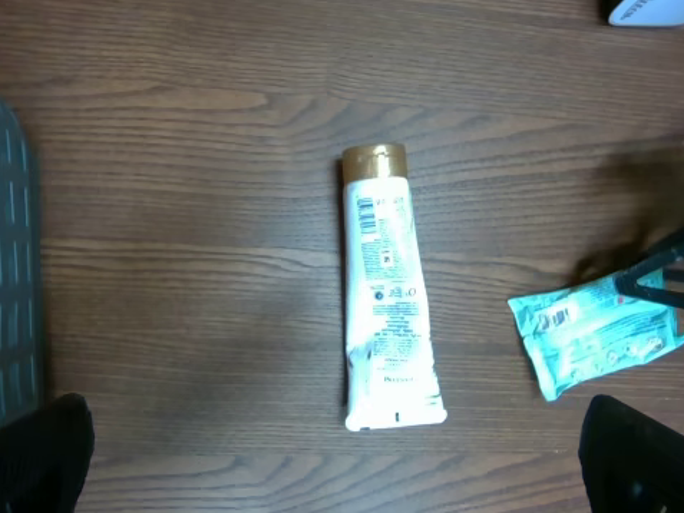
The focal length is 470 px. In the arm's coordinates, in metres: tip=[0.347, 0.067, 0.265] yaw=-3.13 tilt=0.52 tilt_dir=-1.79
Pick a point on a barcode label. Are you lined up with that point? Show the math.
Barcode label: at (366, 205)
Going straight down, the gripper lands at: (281, 315)
Offset right in the picture ≈ 0.057 m
Offset up in the picture ≈ 0.081 m
Picture right, in the arm's axes = (cos(yaw), sin(yaw)) = (cos(-3.13), sin(-3.13)) = (-1.000, -0.012)
Picture up, in the arm's axes = (-sin(yaw), cos(yaw)) = (0.012, -1.000)
Move = offset right · picture right + offset up · picture up = 0.057 · (-1.000, -0.012) + 0.081 · (0.012, -1.000) = (-0.056, -0.082) m
Goal = tip + move = (0.347, 0.067) + (-0.056, -0.082) = (0.291, -0.015) m
Distance to move = √((-0.056)² + (-0.082)²) = 0.099 m
Lined up (within 0.02 m)? 0.099 ≥ 0.02, so no
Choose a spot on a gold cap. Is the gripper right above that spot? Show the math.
Gold cap: at (376, 161)
Going straight down, the gripper lands at: (281, 315)
Offset right in the picture ≈ 0.063 m
Offset up in the picture ≈ 0.113 m
Picture right, in the arm's axes = (cos(yaw), sin(yaw)) = (cos(-3.13), sin(-3.13)) = (-1.000, -0.012)
Picture up, in the arm's axes = (-sin(yaw), cos(yaw)) = (0.012, -1.000)
Move = offset right · picture right + offset up · picture up = 0.063 · (-1.000, -0.012) + 0.113 · (0.012, -1.000) = (-0.062, -0.114) m
Goal = tip + move = (0.347, 0.067) + (-0.062, -0.114) = (0.285, -0.047) m
Distance to move = √((-0.062)² + (-0.114)²) = 0.130 m
Lined up (within 0.02 m)? 0.130 ≥ 0.02, so no
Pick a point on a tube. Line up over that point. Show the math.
Tube: at (395, 396)
Going straight down, the gripper lands at: (281, 315)
Offset right in the picture ≈ 0.082 m
Offset up in the picture ≈ -0.056 m
Picture right, in the arm's axes = (cos(yaw), sin(yaw)) = (cos(-3.13), sin(-3.13)) = (-1.000, -0.012)
Picture up, in the arm's axes = (-sin(yaw), cos(yaw)) = (0.012, -1.000)
Move = offset right · picture right + offset up · picture up = 0.082 · (-1.000, -0.012) + (-0.056) · (0.012, -1.000) = (-0.083, 0.055) m
Goal = tip + move = (0.347, 0.067) + (-0.083, 0.055) = (0.264, 0.122) m
Distance to move = √((-0.083)² + 0.055²) = 0.100 m
Lined up to begin with (within 0.02 m)? 0.100 ≥ 0.02, so no
